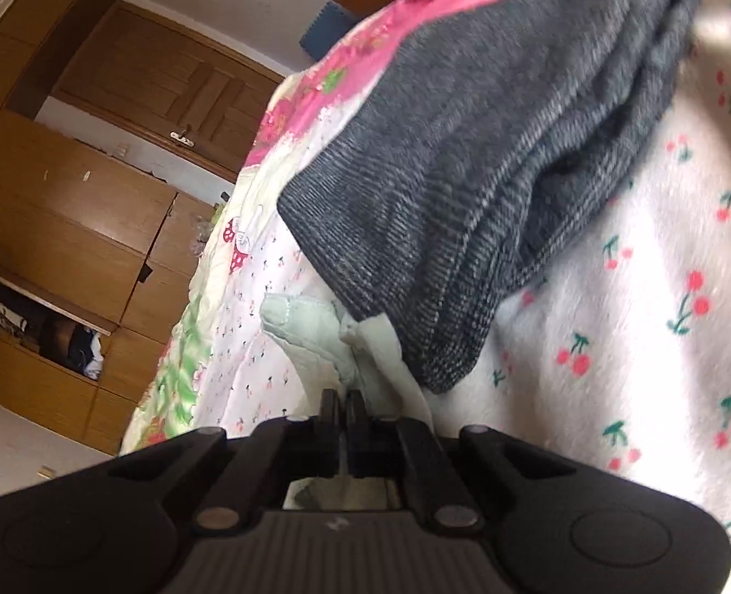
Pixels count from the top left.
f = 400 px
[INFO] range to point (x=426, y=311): 129 mm.
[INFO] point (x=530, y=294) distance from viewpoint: 139 mm.
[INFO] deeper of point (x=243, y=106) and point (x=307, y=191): Point (x=243, y=106).
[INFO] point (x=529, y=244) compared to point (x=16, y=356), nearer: Point (x=529, y=244).
